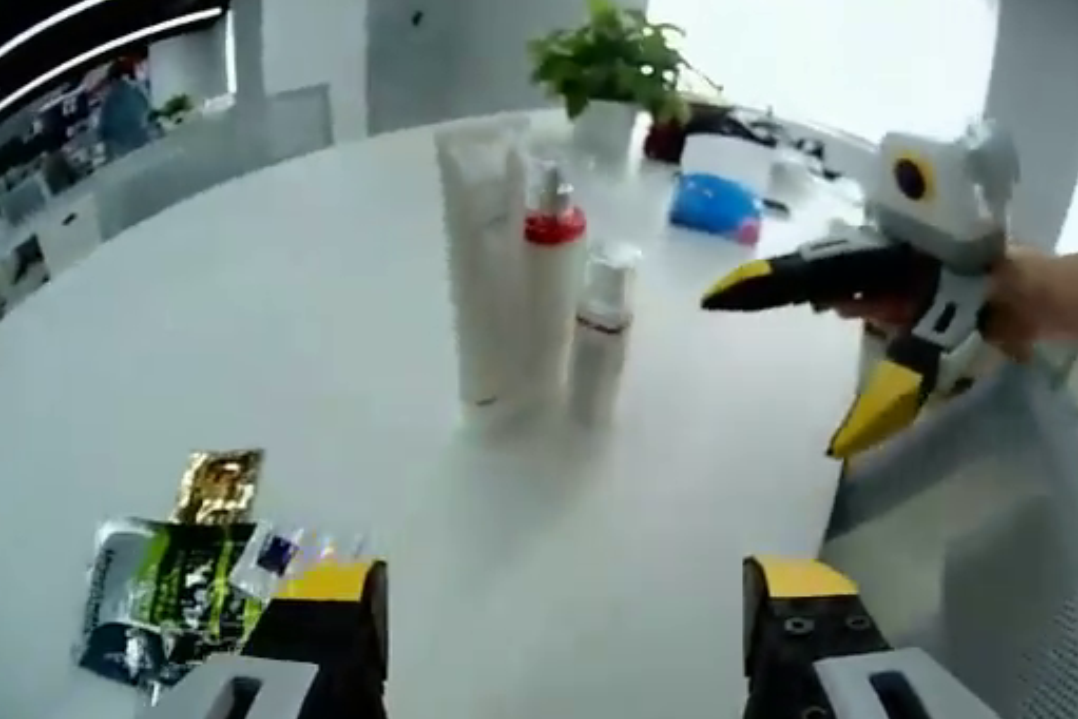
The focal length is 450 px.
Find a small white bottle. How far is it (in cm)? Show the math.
Position in the image: (606, 298)
Edge pixels: (574, 332), (626, 339)
Apparent span = sqrt((626 - 574)^2 + (339 - 332)^2) = 52 px
Physical span ≈ 2.9 cm
Distance from the camera = focal length * physical span / apparent span = 450 * 2.9 / 52 = 25.1 cm
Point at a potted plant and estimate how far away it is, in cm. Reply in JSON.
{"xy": [612, 66], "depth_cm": 74.2}
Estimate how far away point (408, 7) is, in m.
2.207
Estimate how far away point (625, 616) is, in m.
0.200
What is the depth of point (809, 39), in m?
1.366
